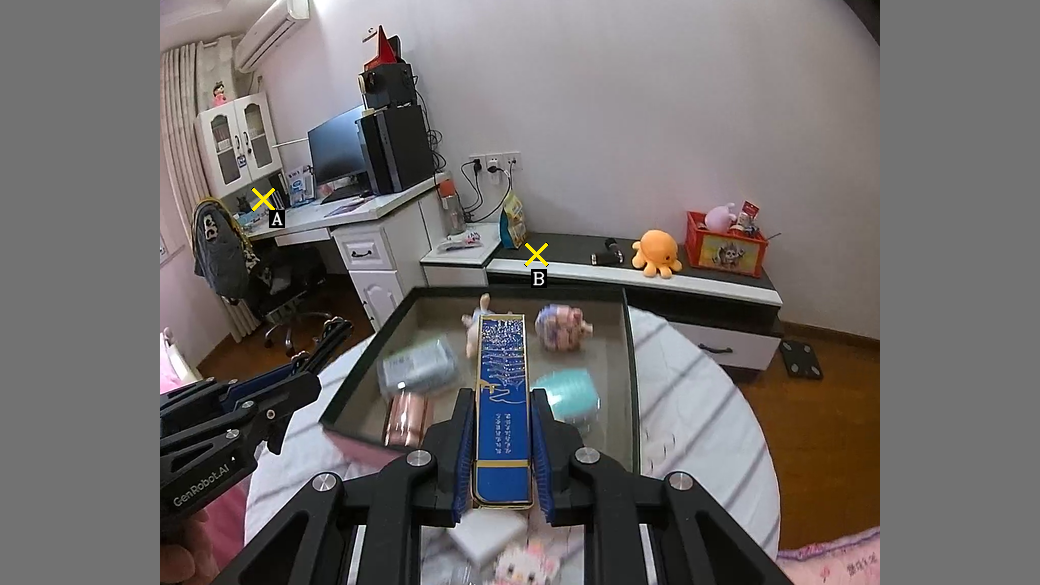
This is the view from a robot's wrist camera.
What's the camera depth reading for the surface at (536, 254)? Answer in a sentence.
It's about 127.5 centimeters away.
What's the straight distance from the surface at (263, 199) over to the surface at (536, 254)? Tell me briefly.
Around 214.5 centimeters.
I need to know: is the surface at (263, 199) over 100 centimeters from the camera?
Yep.
